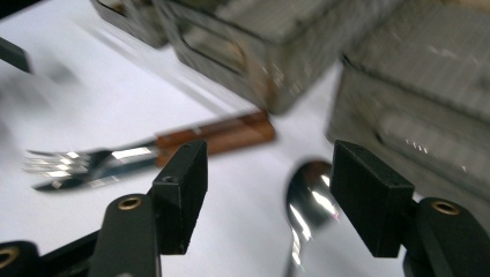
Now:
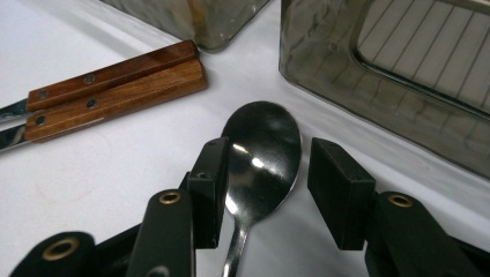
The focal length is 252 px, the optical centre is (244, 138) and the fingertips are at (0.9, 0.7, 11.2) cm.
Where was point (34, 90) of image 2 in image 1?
[161, 135]
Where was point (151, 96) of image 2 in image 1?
[238, 144]
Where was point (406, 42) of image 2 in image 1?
[409, 126]
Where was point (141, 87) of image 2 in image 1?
[231, 137]
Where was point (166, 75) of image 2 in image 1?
[248, 131]
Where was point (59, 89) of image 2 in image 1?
[178, 136]
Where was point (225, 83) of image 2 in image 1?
[287, 139]
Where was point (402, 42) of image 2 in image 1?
[407, 125]
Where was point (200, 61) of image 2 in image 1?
[269, 122]
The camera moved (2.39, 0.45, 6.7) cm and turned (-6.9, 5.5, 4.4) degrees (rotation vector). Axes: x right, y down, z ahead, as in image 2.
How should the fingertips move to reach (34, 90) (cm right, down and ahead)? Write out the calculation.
Same point in image 1: (161, 135)
Lens distortion: small
Corrected for the turn = (161, 135) rotated by (6.9, -5.5, -4.4) degrees = (131, 111)
Parallax in x = 131 - 34 = 97 px
Pixels from centre = 131 - 244 = -113 px
Depth = (focal length * move right - pixels from centre * move ahead) / parallax = (252 * 2.39 - (-113) * 6.7) / 97 = (602.28 - (-757.1)) / 97 = 1359.38 / 97 = 14.0 cm
Right of the camera = (x - centre x) * depth / focal length = (34 - 244) * 14.0 / 252 = -11.7 cm
Down from the camera = (y - centre y) * depth / focal length = (90 - 138) * 14.0 / 252 = -2.7 cm
Offset = (right, down, depth) - fingertips = (-11.7, -2.7, 14.0) - (0.9, 0.7, 11.2) = (-12.6, -3.4, 2.8) cm
Is that point where the fingertips would close? no
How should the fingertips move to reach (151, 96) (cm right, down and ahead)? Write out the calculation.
Same point in image 1: (238, 144)
Lens distortion: small
Corrected for the turn = (238, 144) rotated by (6.9, -5.5, -4.4) degrees = (213, 115)
Parallax in x = 213 - 151 = 62 px
Pixels from centre = 213 - 244 = -31 px
Depth = (focal length * move right - pixels from centre * move ahead) / parallax = (252 * 2.39 - (-31) * 6.7) / 62 = (602.28 - (-207.7)) / 62 = 809.98 / 62 = 13.1 cm
Right of the camera = (x - centre x) * depth / focal length = (151 - 244) * 13.1 / 252 = -4.8 cm
Down from the camera = (y - centre y) * depth / focal length = (96 - 138) * 13.1 / 252 = -2.2 cm
Offset = (right, down, depth) - fingertips = (-4.8, -2.2, 13.1) - (0.9, 0.7, 11.2) = (-5.7, -2.9, 1.9) cm
Is that point where the fingertips would close? no
